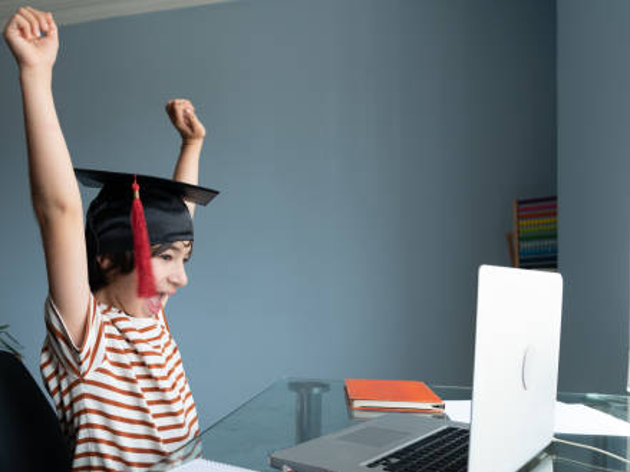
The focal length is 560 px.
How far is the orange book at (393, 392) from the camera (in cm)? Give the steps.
Endpoints: (346, 397), (440, 398)
Actual span ≈ 20.3 cm
Span in pixels = √((440 − 346)² + (398 − 397)²) = 94 px
Depth = focal length × actual span ÷ span in pixels = 560 × 20.3 ÷ 94 = 120.9 cm
